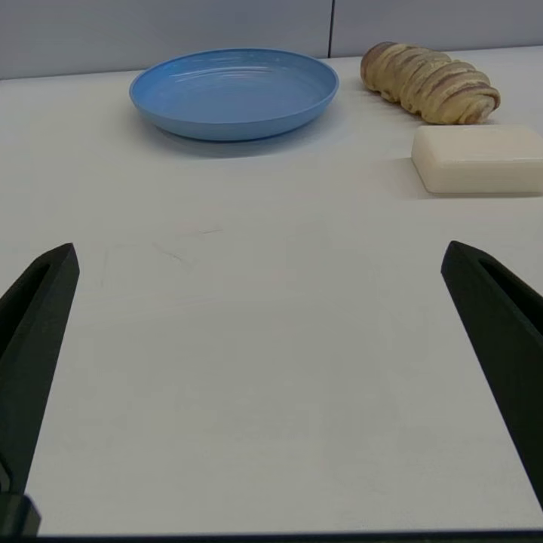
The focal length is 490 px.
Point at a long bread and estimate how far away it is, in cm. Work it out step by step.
Pixel: (431, 83)
Opposite edges: (417, 116), (442, 53)
Apparent size = sqrt((442 - 417)^2 + (116 - 53)^2) = 68 px
Real size ≈ 6.1 cm
Distance from the camera = focal length * real size / apparent size = 490 * 6.1 / 68 = 44.0 cm
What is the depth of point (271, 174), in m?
0.387
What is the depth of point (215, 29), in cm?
57.0
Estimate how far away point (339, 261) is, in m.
0.303
